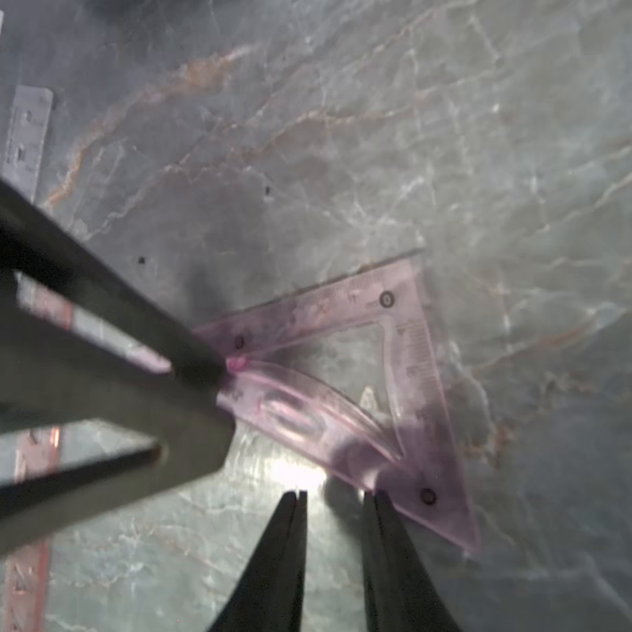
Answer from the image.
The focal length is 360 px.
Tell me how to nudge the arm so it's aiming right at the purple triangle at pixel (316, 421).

Left: 0.5 cm, then up: 1.3 cm

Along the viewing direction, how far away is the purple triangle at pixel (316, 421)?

10.7 cm

